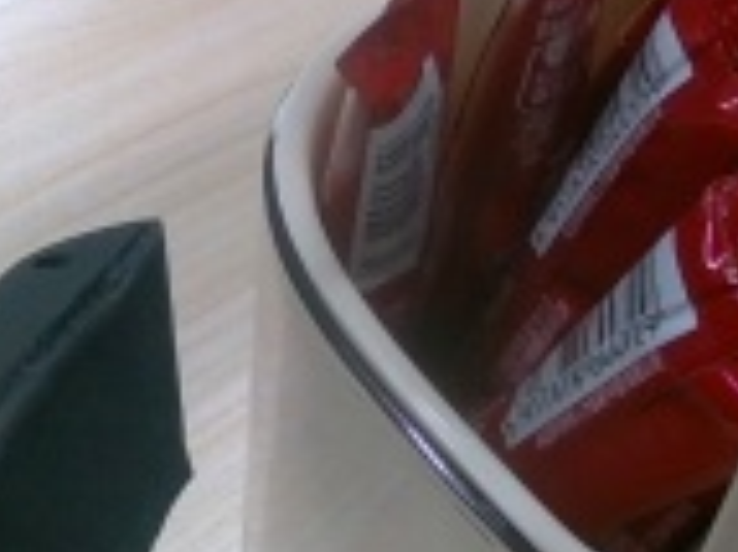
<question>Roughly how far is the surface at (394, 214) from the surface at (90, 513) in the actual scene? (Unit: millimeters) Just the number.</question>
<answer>52</answer>
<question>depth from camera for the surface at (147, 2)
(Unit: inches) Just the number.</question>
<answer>13.0</answer>
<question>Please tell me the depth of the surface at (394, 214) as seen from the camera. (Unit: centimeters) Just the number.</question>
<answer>12.4</answer>
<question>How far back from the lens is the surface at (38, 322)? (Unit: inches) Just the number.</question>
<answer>3.2</answer>
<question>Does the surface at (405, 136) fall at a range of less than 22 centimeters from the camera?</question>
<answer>yes</answer>
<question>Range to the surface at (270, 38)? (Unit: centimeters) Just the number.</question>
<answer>32.9</answer>
